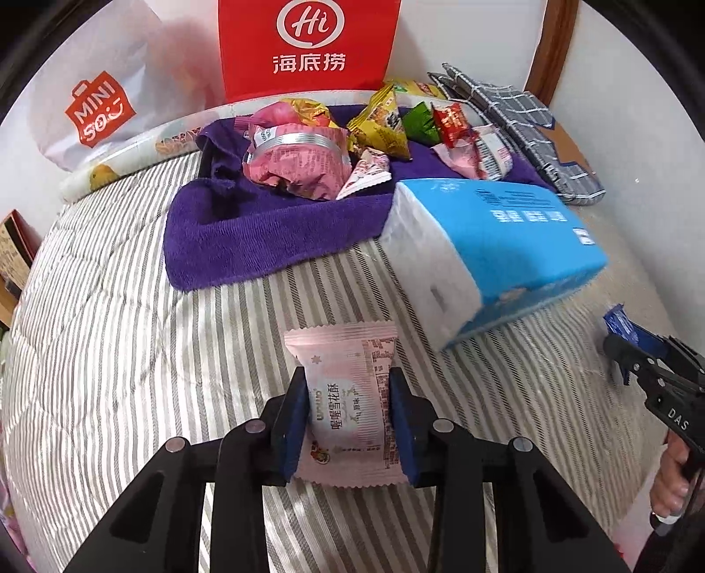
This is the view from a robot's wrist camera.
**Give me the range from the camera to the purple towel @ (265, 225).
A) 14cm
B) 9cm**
A

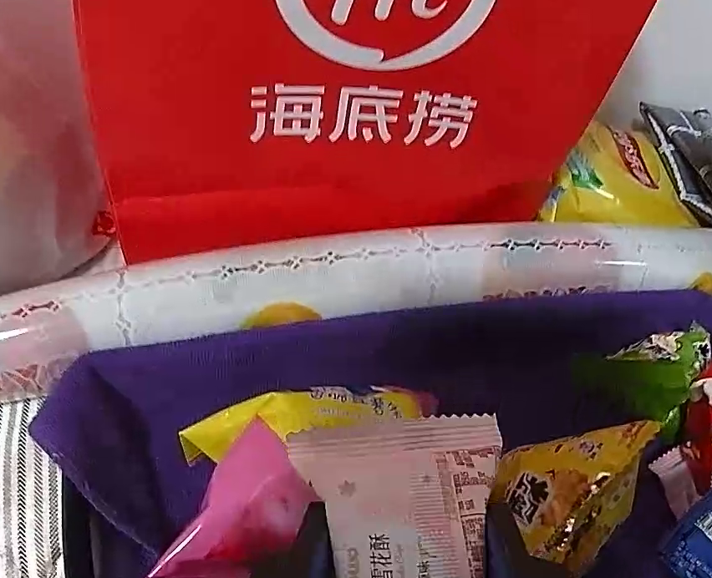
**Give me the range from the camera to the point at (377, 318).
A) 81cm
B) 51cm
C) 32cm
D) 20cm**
D

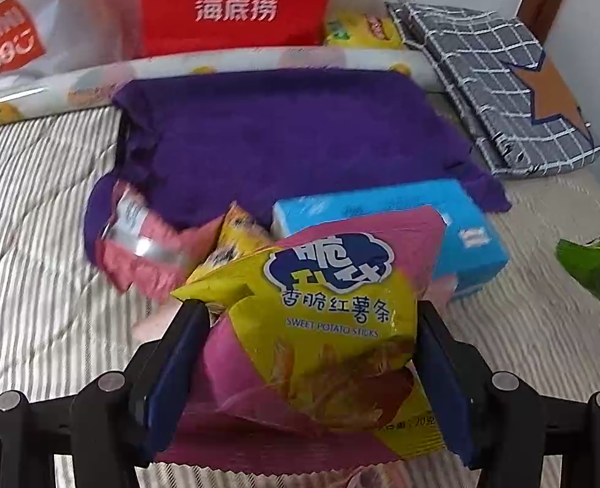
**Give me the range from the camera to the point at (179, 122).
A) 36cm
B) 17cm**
A

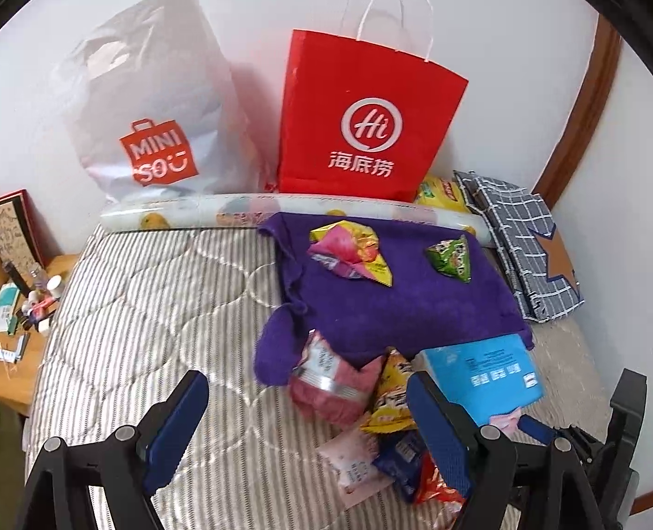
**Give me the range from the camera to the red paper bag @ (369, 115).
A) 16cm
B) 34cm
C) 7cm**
B

